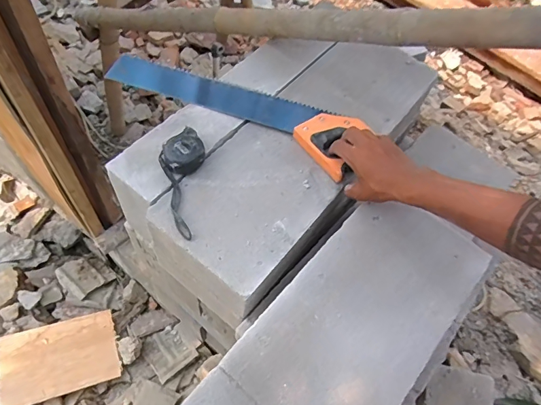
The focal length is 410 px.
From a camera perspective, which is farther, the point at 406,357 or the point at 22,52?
the point at 22,52

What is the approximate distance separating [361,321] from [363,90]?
0.420m

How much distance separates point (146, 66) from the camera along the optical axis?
2.396ft

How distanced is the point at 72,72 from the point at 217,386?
1766 mm

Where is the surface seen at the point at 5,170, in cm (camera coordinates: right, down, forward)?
(-108.0, -12.9, 167.3)

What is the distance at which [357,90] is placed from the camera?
74.7 centimetres

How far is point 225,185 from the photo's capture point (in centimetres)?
63.0

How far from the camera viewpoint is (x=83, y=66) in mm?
1871

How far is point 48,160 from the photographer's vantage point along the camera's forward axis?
1.006 meters

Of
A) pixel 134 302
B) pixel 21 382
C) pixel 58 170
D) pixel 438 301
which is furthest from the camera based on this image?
pixel 134 302

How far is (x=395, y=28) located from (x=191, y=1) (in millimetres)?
1818

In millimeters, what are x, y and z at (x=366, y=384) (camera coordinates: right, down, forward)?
(120, 226, 510)

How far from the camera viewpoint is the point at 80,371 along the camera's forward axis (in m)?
1.325

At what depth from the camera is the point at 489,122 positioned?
5.993 feet

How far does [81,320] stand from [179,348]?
35.1cm

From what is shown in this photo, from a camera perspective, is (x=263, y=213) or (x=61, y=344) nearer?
(x=263, y=213)

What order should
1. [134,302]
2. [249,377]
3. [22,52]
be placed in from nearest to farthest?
[249,377] < [22,52] < [134,302]

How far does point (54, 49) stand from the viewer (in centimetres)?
187.6

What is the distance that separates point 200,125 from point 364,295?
369mm

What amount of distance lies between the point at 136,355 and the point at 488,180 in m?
1.182

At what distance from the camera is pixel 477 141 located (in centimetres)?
172.9

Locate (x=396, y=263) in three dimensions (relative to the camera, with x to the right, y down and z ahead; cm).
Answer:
(18.3, 8.9, 59.7)

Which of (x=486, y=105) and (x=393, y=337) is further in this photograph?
(x=486, y=105)
